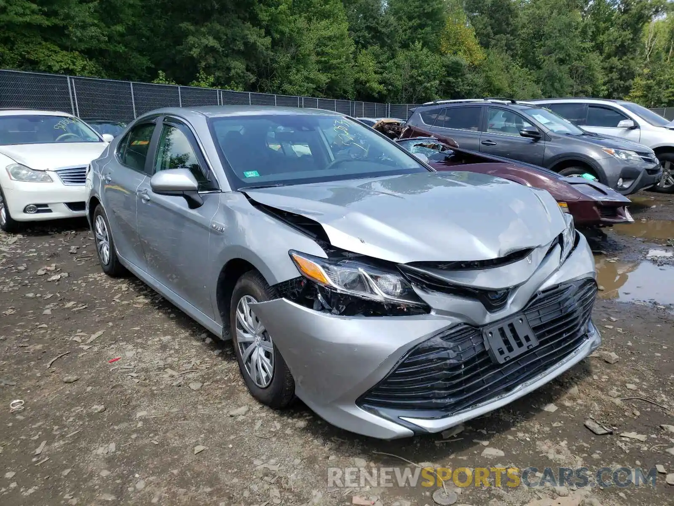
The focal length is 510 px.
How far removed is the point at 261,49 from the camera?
29344 mm

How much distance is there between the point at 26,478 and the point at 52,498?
240 mm

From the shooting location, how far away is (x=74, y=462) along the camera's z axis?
247cm

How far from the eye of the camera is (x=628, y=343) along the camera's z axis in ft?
11.6

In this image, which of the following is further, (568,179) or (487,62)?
(487,62)

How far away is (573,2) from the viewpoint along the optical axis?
216 ft

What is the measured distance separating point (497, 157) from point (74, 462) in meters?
5.61

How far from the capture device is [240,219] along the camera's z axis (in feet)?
9.12

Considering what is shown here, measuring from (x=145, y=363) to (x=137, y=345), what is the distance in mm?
326

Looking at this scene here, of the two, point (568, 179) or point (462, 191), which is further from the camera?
point (568, 179)

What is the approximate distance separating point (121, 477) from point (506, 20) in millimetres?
72605

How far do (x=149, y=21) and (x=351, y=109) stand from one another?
41.0 ft

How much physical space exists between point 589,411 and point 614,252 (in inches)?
150

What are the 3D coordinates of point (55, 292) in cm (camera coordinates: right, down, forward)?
(-270, 37, 486)

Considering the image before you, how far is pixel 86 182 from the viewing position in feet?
19.0

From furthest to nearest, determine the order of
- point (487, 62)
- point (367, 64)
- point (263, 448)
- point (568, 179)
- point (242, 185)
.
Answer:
point (487, 62) > point (367, 64) > point (568, 179) > point (242, 185) > point (263, 448)

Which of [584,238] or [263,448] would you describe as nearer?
[263,448]

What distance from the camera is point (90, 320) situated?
4184mm

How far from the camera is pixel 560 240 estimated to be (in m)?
2.76

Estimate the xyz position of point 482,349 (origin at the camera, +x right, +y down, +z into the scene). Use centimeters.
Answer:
(64, 43, 224)

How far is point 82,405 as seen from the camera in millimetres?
2961

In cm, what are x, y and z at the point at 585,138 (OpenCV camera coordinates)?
(391, -180, 796)

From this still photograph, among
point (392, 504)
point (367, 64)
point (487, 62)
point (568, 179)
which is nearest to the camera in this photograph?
point (392, 504)
